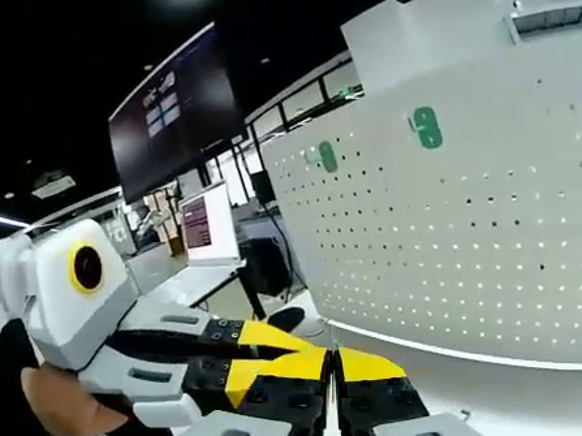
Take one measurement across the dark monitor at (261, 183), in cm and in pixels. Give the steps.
Physical size ≈ 33.4 cm
Opposite edges: (257, 172), (268, 201)
Apparent size = √((268 − 257)² + (201 − 172)²) = 31 px
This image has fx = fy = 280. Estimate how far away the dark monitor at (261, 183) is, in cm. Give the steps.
Distance from the camera = focal length × physical size ÷ apparent size = 280 × 33.4 ÷ 31 = 301.7 cm
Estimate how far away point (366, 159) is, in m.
0.335
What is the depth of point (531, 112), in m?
0.183
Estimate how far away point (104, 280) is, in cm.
11.3
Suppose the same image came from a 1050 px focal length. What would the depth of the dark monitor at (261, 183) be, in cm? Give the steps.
Distance from the camera = focal length × physical size ÷ apparent size = 1050 × 33.4 ÷ 31 = 1131.3 cm
